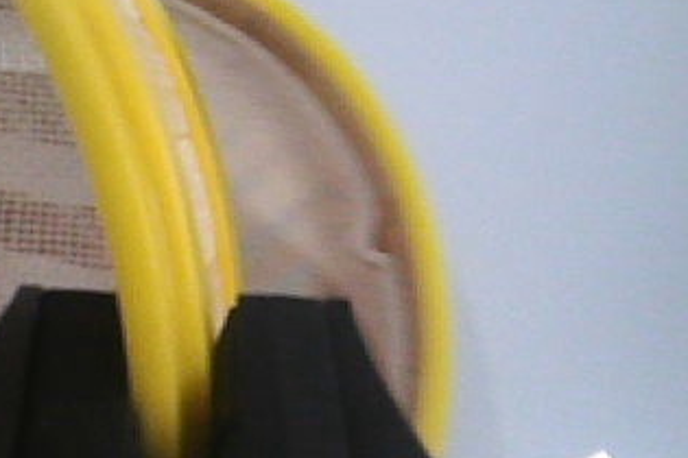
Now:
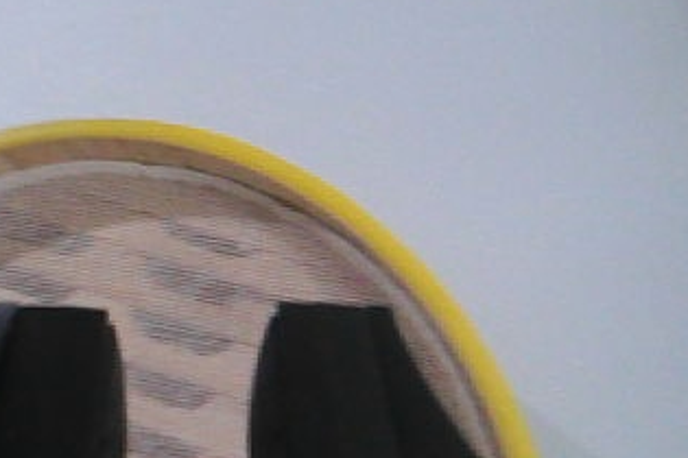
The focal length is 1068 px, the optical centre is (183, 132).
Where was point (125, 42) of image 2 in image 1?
out of view
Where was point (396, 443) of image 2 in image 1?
on the gripper
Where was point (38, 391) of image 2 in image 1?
on the gripper
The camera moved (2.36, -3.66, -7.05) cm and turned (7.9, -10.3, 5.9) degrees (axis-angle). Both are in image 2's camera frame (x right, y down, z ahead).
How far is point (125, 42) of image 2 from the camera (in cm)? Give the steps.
In image 1: out of view, so can't triangulate
Estimated depth ≈ 44.5 cm
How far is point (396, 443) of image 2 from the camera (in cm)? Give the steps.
In image 1: it moves with the camera, so can't triangulate
Estimated depth ≈ 9.0 cm
